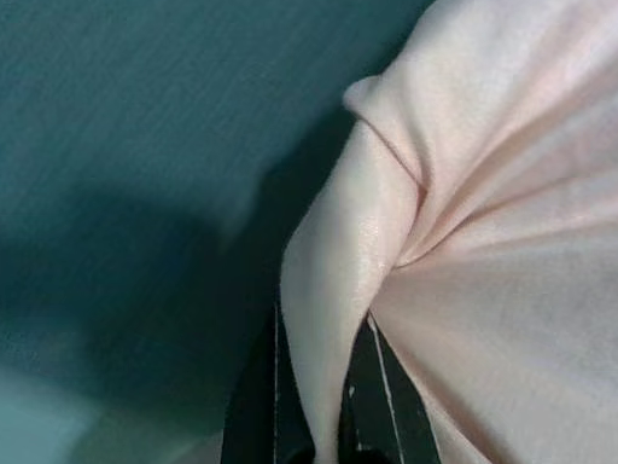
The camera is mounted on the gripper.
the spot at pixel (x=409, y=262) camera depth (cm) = 10.0
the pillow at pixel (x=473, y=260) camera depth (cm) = 10.0
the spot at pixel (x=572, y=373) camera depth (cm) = 9.5
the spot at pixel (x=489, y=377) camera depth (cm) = 9.3
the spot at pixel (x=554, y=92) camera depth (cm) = 9.8
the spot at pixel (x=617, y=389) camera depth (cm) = 9.5
